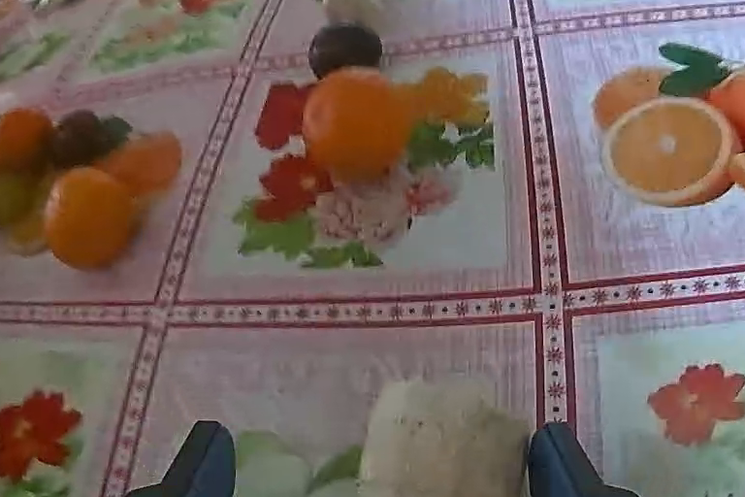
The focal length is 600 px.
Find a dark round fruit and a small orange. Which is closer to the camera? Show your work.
Dark round fruit: pixel (343, 45), depth ~ 21.3 cm
Small orange: pixel (355, 111), depth ~ 17.8 cm
Depths: 17.8 < 21.3
Closer to the camera: small orange
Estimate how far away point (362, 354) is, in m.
0.163
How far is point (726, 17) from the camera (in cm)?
19.0
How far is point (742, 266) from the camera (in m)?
0.141
